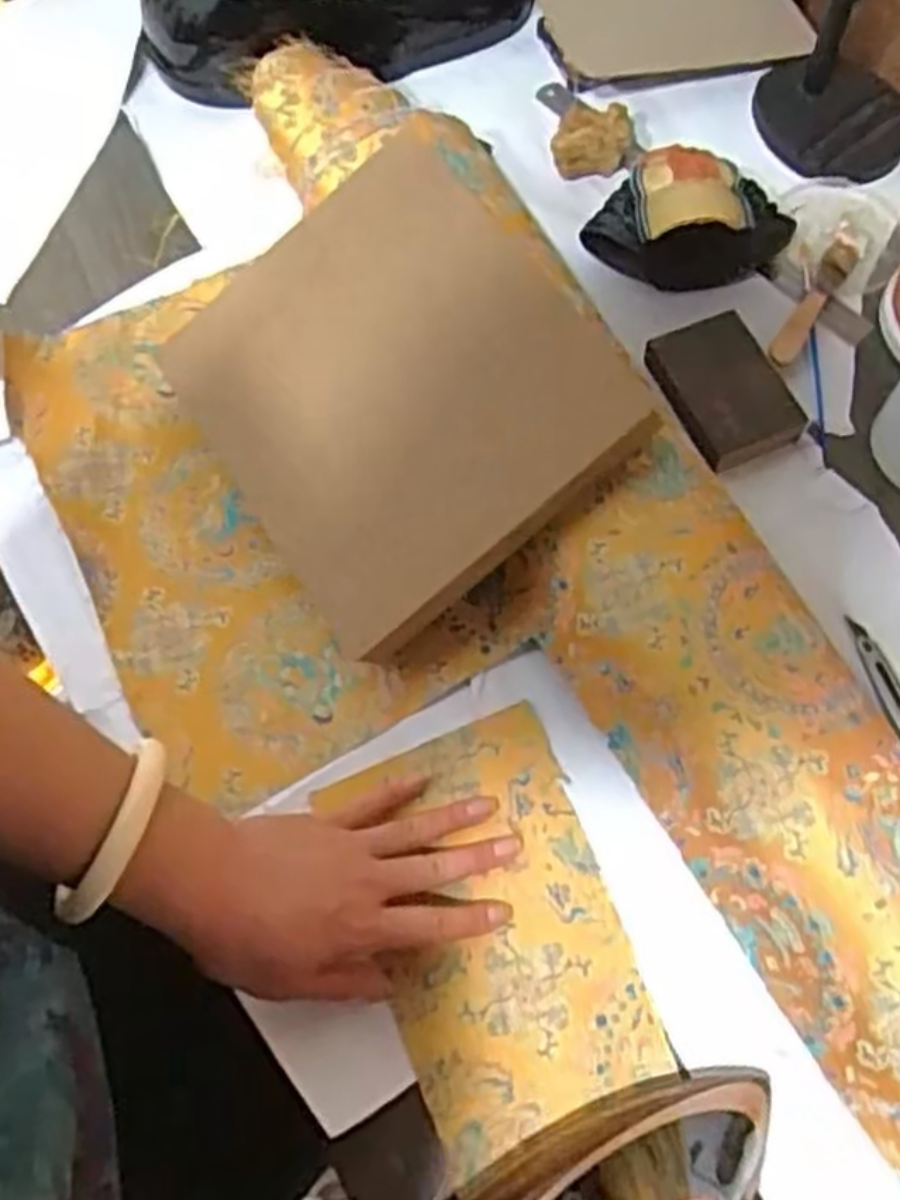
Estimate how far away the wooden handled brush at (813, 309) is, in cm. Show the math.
Edge pixels: (853, 238), (775, 365)
True span across the view ≈ 10.6 cm
Span in the image = √((853 − 775)² + (365 − 238)²) = 149 px
Focal length ≈ 1010 px
Depth = focal length × true span ÷ span in the image = 1010 × 10.6 ÷ 149 = 71.9 cm
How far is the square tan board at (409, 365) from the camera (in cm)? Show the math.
Edge pixels: (253, 518), (549, 262)
True span across the view ≈ 23.9 cm
Span in the image = √((549 − 253)² + (518 − 262)²) = 391 px
Depth = focal length × true span ÷ span in the image = 1010 × 23.9 ÷ 391 = 61.7 cm
